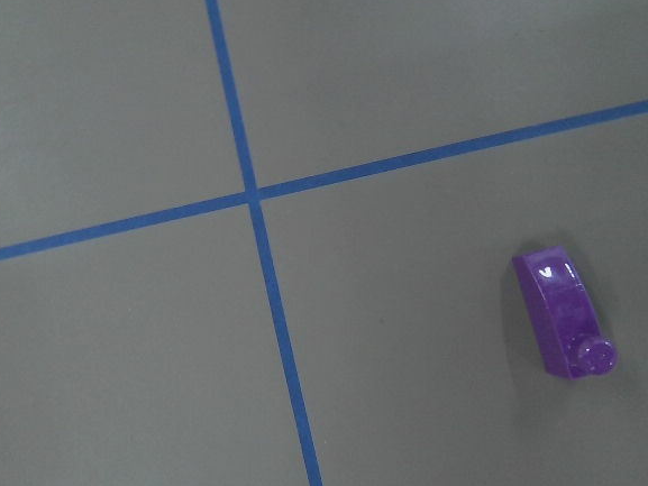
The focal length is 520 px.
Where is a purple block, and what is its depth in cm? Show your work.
Pixel: (574, 347)
Endpoints: (546, 249), (585, 375)
Span in the image = sqrt((585 - 546)^2 + (375 - 249)^2) = 132 px
True span: about 9.5 cm
Depth = focal length * true span / span in the image = 520 * 9.5 / 132 = 37.4 cm
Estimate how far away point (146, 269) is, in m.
0.425
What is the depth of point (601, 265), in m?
0.414
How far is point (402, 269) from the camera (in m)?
0.419
